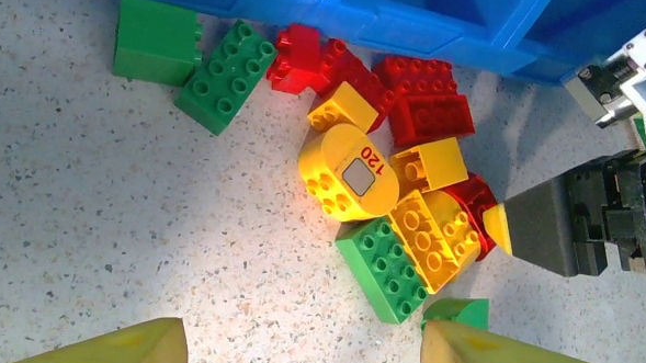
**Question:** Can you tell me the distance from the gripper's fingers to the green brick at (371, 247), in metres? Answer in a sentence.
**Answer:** The straight-line distance between the gripper tips and the green brick at (371, 247) is 0.172 metres.

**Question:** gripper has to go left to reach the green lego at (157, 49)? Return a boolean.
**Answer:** true

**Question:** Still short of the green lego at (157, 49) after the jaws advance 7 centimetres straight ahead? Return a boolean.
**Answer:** true

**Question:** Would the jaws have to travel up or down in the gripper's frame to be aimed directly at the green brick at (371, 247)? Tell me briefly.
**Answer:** Move down.

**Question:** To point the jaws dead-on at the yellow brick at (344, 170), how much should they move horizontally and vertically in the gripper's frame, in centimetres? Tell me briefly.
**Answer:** You'd move 2.4 centimetres to the right and 3.5 centimetres down.

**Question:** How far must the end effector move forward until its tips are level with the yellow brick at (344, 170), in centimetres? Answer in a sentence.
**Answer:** Moving straight along its axis, the tool tip reaches the level of the yellow brick at (344, 170) after 16.3 centimetres.

